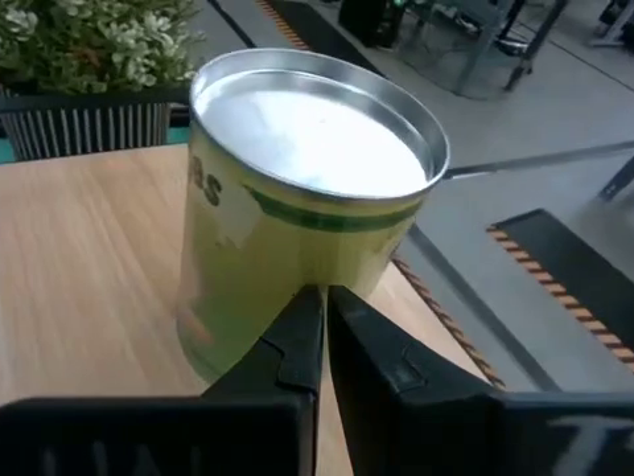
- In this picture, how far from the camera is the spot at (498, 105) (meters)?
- I'd estimate 2.99 meters.
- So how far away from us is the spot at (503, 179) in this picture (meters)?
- The spot at (503, 179) sits about 2.32 meters away.
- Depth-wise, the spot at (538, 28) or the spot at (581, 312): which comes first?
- The spot at (581, 312) is nearer.
